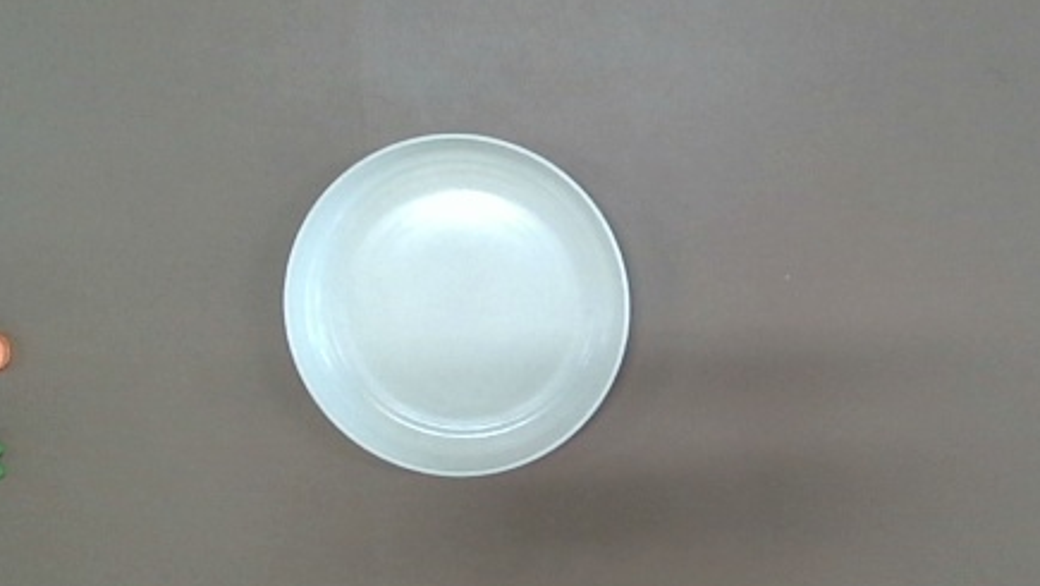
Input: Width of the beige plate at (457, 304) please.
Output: 20.0 cm
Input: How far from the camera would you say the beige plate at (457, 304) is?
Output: 55.1 cm
